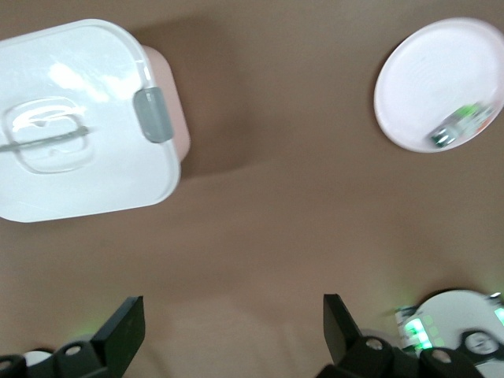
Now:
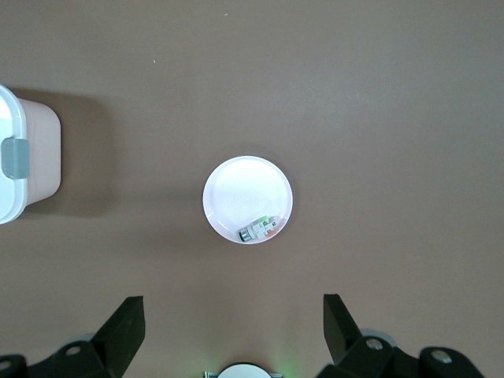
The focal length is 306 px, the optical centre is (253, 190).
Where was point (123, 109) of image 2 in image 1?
[240, 18]
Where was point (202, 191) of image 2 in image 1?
[372, 98]
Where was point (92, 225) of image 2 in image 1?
[238, 178]
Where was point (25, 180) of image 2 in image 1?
[173, 141]
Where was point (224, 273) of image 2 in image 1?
[412, 194]
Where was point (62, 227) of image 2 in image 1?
[205, 189]
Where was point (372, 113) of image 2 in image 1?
out of view
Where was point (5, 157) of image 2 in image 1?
[143, 118]
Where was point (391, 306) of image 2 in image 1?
out of view
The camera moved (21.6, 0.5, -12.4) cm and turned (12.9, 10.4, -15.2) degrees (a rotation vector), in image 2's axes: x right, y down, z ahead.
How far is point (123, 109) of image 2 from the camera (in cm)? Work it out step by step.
In image 1: (240, 18)
Lens distortion: small
With the camera's turn undone = (240, 18) rotated by (-12.9, -10.4, 15.2) degrees = (221, 93)
Parallax in x = 221 - 123 = 98 px
Pixels from centre = 221 - 253 = -32 px
Depth = (focal length * move right - pixels from centre * move ahead) / parallax = (306 * 21.6 - (-32) * (-12.4)) / 98 = (6609.6 - 396.8) / 98 = 6212.8 / 98 = 63.4 cm
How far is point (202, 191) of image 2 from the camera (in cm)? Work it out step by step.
In image 1: (372, 98)
Lens distortion: small
With the camera's turn undone = (372, 98) rotated by (-12.9, -10.4, 15.2) degrees = (319, 196)
Parallax in x = 319 - 202 = 117 px
Pixels from centre = 319 - 253 = 66 px
Depth = (focal length * move right - pixels from centre * move ahead) / parallax = (306 * 21.6 - 66 * (-12.4)) / 117 = (6609.6 - (-818.4)) / 117 = 7428 / 117 = 63.5 cm
